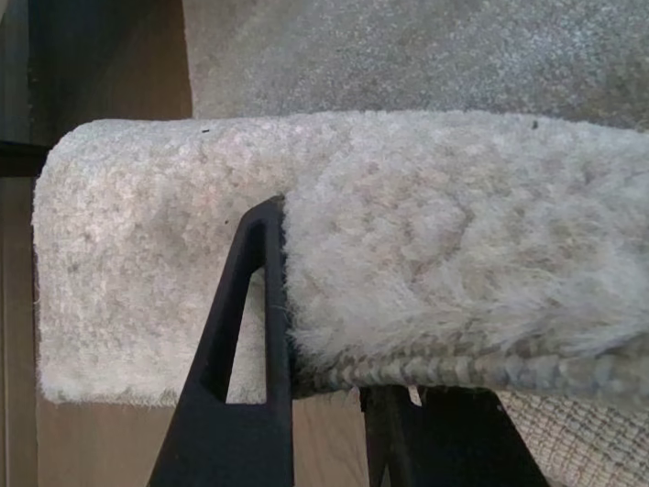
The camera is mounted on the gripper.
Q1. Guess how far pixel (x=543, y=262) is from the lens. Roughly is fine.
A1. The camera is 10 cm from pixel (x=543, y=262).

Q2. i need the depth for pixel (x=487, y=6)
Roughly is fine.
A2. Its depth is about 25 cm.

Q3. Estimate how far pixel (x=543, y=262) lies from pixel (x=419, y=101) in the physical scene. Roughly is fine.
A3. approx 18 cm

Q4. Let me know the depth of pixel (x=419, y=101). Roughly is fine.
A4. It's about 27 cm away.

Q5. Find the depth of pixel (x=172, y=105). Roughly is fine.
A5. 51 cm, roughly.

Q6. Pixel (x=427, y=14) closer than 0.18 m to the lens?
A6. No

